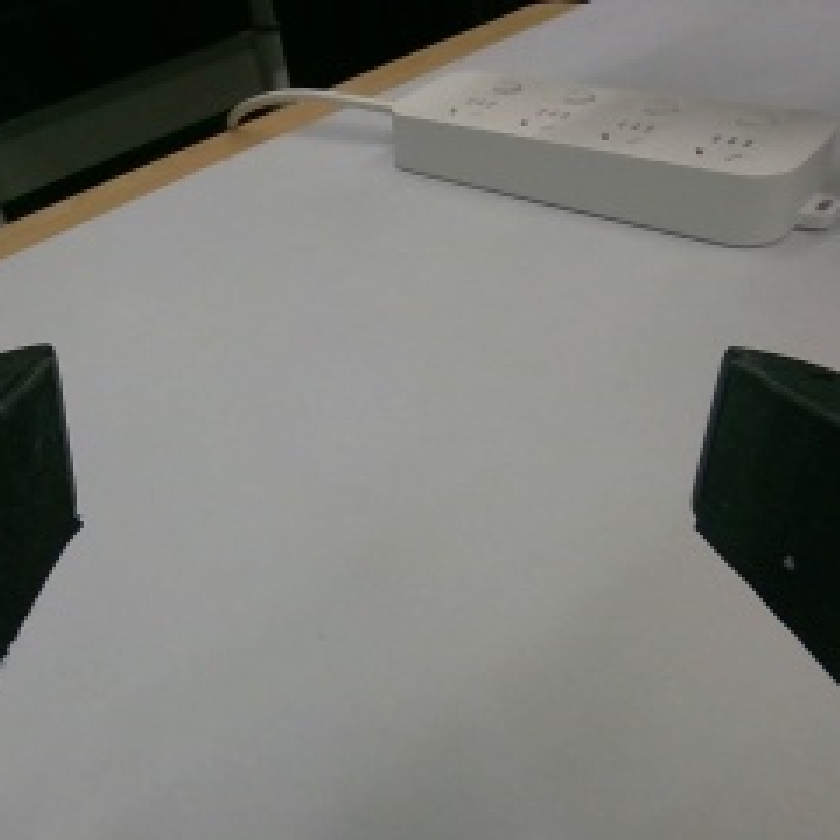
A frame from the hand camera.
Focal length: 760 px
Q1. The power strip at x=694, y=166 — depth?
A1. Relative to the camera, the power strip at x=694, y=166 sits at a depth of 29.9 cm.

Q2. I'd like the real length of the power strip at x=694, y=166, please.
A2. The true length of the power strip at x=694, y=166, not its pixel size, is 19.6 cm.

